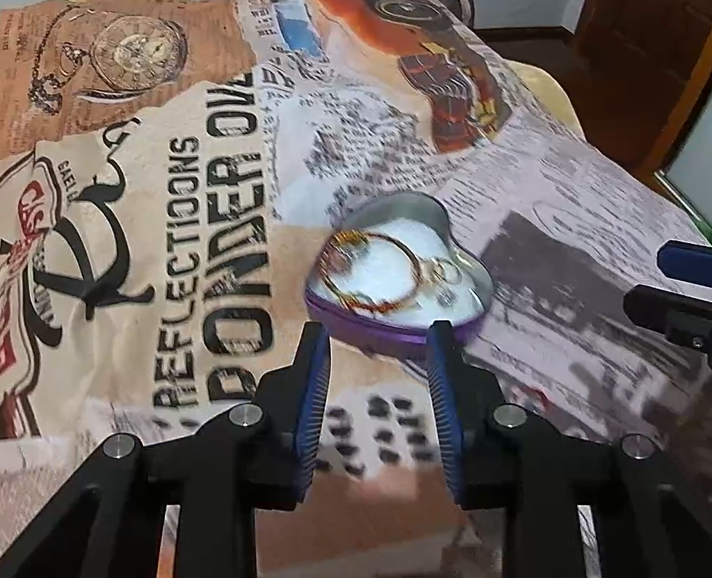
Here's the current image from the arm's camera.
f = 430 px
Operator: what is distance between the printed blanket at pixel x=212, y=210 and the spot at x=392, y=322
A. 20.3 inches
B. 5.8 inches
C. 10.8 inches
D. 38.0 inches
Robot: B
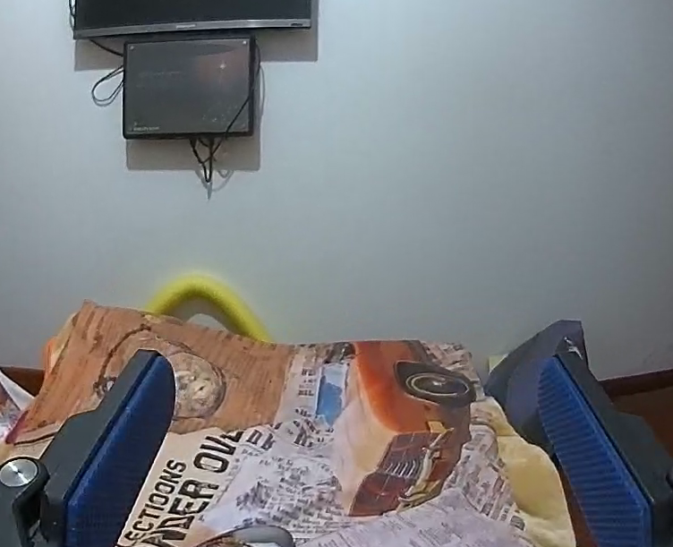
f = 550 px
Operator: what is distance between the spot at x=199, y=542 and the spot at x=404, y=181
A. 52.1 inches
B. 30.6 inches
Robot: A
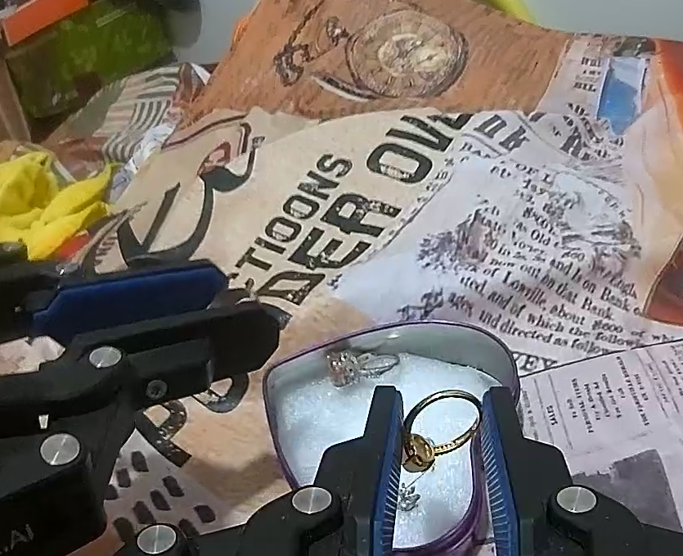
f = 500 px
Operator: what is distance between the spot at x=566, y=22 and the spot at x=507, y=449
A. 129.8 inches
B. 33.4 inches
C. 52.5 inches
D. 82.6 inches
Robot: C
